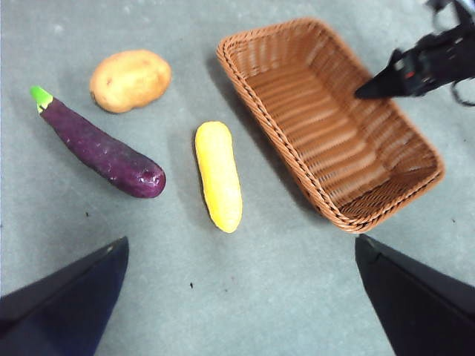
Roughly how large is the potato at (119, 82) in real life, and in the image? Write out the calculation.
True size ≈ 9.4 cm
Edge pixels: (91, 91), (170, 67)
Size in pixels = √((170 - 91)² + (91 - 67)²) = 83 px
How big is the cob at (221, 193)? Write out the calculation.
True size ≈ 13.2 cm
Edge pixels: (209, 121), (229, 233)
Size in pixels = √((229 - 209)² + (233 - 121)²) = 114 px
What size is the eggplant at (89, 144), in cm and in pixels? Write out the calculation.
True size ≈ 15.4 cm
Edge pixels: (37, 110), (162, 192)
Size in pixels = √((162 - 37)² + (192 - 110)²) = 149 px
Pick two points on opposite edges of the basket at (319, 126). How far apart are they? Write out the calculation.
True size ≈ 29.6 cm
Edge pixels: (248, 31), (400, 208)
Size in pixels = √((400 - 248)² + (208 - 31)²) = 233 px
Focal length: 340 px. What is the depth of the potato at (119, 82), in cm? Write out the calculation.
Distance = focal length × true size / size in pixels = 340 × 9.4 / 83 = 38.5 cm
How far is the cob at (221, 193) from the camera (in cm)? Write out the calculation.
Distance = focal length × true size / size in pixels = 340 × 13.2 / 114 = 39.4 cm
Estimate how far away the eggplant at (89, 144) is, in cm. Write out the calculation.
Distance = focal length × true size / size in pixels = 340 × 15.4 / 149 = 35.1 cm
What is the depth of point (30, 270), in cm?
29.6
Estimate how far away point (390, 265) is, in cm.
10.7
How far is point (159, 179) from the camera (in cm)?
33.8
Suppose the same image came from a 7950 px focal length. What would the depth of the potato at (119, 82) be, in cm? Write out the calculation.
Distance = focal length × true size / size in pixels = 7950 × 9.4 / 83 = 900.4 cm
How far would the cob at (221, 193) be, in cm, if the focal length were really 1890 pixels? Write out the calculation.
Distance = focal length × true size / size in pixels = 1890 × 13.2 / 114 = 218.8 cm
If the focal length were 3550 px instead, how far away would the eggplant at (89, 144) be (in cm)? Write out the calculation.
Distance = focal length × true size / size in pixels = 3550 × 15.4 / 149 = 366.9 cm
